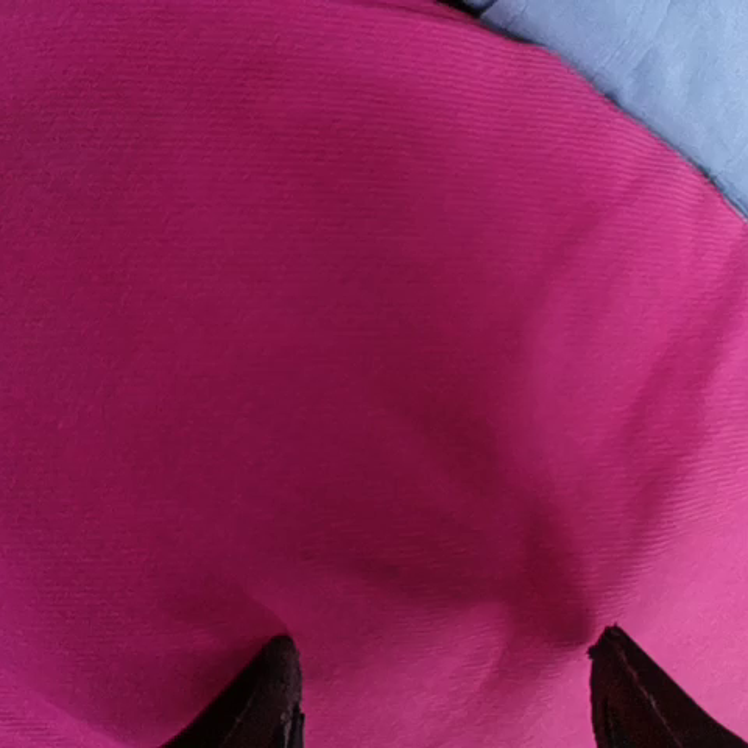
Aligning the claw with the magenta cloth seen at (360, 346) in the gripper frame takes 1.5 cm left and 5.7 cm up.
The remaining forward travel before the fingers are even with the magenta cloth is 1.7 cm.
